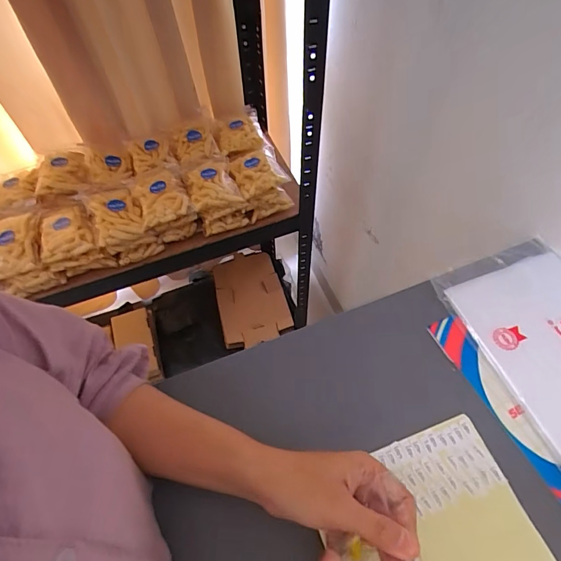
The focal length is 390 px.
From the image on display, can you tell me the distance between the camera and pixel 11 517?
0.18 m

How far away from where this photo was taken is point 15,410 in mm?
213

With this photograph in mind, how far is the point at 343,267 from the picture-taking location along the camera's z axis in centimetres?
140.7

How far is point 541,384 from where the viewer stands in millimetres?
375

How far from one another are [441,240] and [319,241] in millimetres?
389

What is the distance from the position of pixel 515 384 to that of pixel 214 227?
0.54 meters

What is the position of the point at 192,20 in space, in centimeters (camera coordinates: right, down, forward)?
(-17.5, -51.5, 78.2)

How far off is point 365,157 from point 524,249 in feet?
1.91

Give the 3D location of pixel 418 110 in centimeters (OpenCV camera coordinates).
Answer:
(28.5, -35.0, 81.4)

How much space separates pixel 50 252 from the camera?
0.64 metres

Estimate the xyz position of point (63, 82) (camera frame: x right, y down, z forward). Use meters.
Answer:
(-0.407, -0.372, 0.741)

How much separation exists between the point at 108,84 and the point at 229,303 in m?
0.72

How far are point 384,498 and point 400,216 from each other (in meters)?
0.99

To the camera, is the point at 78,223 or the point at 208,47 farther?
the point at 208,47

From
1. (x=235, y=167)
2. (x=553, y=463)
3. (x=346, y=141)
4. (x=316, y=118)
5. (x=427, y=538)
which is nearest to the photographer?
(x=427, y=538)

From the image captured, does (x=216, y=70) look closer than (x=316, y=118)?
No

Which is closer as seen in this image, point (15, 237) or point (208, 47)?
point (15, 237)

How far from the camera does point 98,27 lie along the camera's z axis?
713mm

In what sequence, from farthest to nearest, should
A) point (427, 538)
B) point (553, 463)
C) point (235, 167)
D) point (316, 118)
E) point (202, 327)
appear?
point (202, 327)
point (235, 167)
point (316, 118)
point (553, 463)
point (427, 538)

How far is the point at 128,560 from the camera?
234mm

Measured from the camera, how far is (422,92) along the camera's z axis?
29.94 inches

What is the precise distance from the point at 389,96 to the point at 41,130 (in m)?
0.69

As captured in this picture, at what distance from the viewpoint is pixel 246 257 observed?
4.575 feet
